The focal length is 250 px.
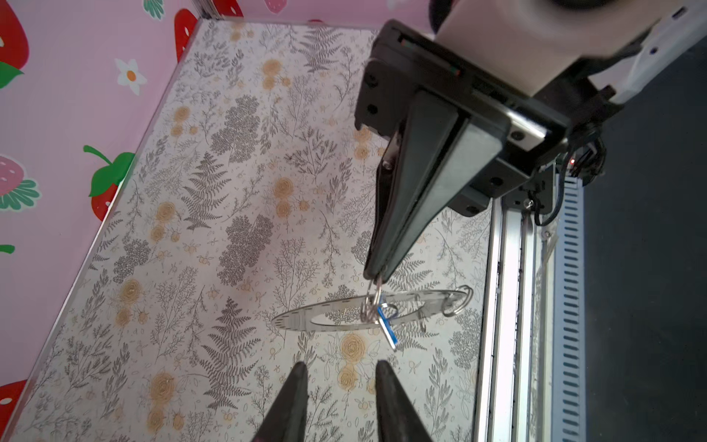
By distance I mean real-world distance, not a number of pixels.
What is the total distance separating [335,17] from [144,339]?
752mm

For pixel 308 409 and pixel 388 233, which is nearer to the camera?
pixel 388 233

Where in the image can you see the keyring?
[306,318]

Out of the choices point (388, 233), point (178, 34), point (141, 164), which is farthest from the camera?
point (178, 34)

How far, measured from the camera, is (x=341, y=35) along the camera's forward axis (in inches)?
21.82

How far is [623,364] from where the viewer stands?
0.336 metres

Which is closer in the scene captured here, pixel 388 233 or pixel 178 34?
pixel 388 233

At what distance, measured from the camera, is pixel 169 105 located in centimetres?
56.0

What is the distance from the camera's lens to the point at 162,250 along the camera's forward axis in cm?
46.6

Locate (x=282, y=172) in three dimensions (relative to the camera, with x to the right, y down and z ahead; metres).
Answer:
(-0.118, -0.109, 0.480)

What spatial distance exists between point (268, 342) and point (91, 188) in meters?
0.464

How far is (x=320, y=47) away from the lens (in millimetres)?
552

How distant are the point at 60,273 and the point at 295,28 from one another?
2.221ft

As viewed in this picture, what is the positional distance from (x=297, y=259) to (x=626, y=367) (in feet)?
1.614

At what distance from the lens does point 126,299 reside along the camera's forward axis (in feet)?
1.473

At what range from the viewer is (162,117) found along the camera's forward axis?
553mm

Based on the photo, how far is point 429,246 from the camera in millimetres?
410

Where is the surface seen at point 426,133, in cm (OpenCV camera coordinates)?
(3.7, -4.0, 10.8)
